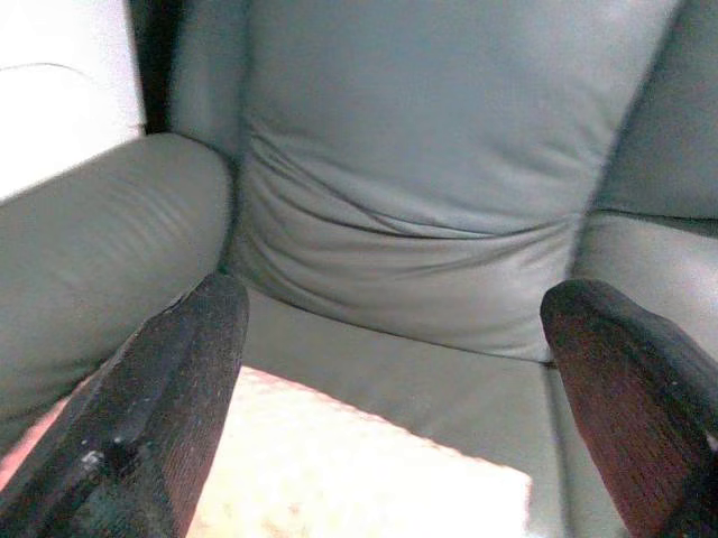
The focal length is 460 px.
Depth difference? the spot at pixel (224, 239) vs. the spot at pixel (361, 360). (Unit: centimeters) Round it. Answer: 13
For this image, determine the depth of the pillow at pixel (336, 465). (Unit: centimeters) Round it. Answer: 35
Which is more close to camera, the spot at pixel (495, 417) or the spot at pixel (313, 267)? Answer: spot at pixel (495, 417)
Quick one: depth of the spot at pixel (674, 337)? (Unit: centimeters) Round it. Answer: 7
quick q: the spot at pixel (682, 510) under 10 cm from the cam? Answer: Yes.
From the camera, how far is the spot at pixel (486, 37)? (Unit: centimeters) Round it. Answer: 50
